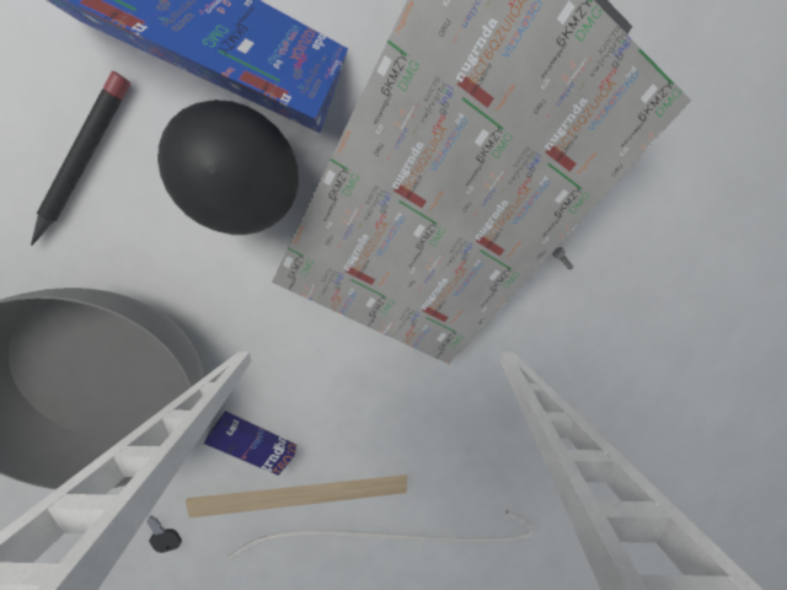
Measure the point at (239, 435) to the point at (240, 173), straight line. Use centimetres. 20.6 centimeters
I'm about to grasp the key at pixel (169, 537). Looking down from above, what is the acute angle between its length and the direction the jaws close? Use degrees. 80 deg
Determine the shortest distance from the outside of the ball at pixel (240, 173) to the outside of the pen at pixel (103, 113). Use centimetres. 4.6 centimeters
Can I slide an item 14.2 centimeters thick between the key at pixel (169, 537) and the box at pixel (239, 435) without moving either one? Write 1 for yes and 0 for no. 0
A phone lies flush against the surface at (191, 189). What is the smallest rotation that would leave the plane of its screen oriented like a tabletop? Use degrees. 26 deg
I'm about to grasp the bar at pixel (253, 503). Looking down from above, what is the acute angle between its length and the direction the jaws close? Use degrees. 3 deg
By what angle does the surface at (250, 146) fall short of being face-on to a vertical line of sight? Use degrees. 36 deg
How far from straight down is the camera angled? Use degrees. 21 deg
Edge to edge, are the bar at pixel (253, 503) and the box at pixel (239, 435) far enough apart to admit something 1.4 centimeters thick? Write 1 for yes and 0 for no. 1
